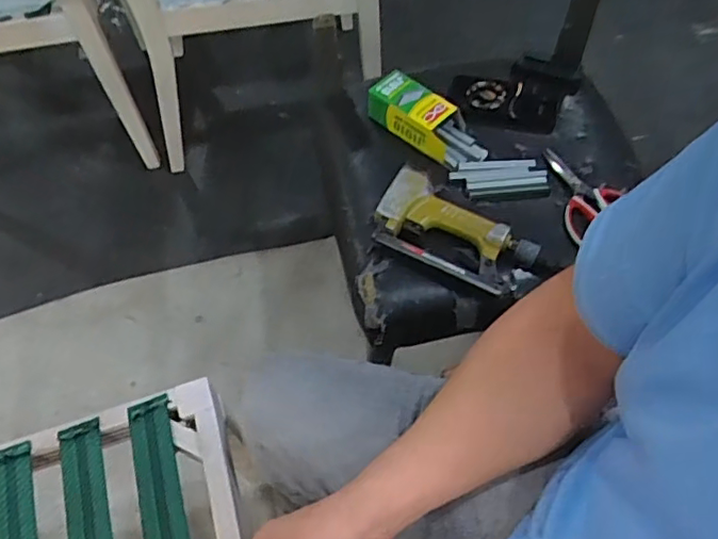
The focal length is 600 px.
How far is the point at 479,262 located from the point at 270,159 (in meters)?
0.877

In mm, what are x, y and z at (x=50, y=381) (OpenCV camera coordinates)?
(-596, 217, 1168)

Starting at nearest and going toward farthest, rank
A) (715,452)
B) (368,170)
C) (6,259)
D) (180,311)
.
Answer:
(715,452) → (368,170) → (180,311) → (6,259)

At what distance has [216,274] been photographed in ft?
4.231

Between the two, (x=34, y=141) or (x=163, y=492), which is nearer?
(x=163, y=492)

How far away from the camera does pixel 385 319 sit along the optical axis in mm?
737

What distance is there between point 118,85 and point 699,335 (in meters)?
1.291

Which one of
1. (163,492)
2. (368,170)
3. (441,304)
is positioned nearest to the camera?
(163,492)

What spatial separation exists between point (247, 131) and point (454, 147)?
817 millimetres

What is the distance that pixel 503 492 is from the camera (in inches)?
19.10

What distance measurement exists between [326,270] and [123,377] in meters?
0.457

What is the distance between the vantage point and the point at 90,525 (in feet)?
2.154

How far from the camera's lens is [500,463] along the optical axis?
46.1cm

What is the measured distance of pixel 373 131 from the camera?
2.896 feet

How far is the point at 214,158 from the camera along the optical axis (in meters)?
1.506

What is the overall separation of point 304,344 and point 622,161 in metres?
0.707

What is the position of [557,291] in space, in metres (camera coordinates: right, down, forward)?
(0.145, 0.016, 0.441)

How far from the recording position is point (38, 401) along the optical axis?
115.7 centimetres

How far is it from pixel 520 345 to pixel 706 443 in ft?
0.564

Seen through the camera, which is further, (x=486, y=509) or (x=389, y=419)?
(x=389, y=419)

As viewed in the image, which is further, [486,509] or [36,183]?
[36,183]

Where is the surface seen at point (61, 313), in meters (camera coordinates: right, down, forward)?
(-0.610, 0.091, 1.237)

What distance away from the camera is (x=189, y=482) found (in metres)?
1.077
